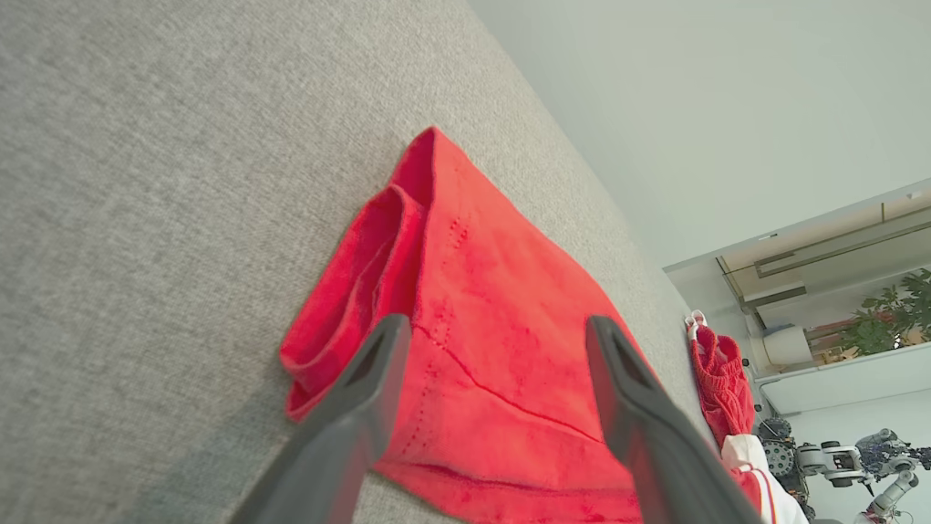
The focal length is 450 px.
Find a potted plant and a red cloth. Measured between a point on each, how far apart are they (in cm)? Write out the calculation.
Potted plant: pixel (916, 307), depth: about 325.5 cm
Red cloth: pixel (442, 258), depth: about 14.0 cm
Offset across the image: about 334.1 cm
Depth offset = 325.5 - 14.0 = 311.5 cm
Total distance = sqrt(offset across the image^2 + depth offset^2) = sqrt(334.1^2 + 311.5^2) = 456.8 cm
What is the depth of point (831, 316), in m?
3.58
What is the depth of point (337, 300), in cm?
13.4
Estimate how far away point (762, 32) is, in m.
0.57
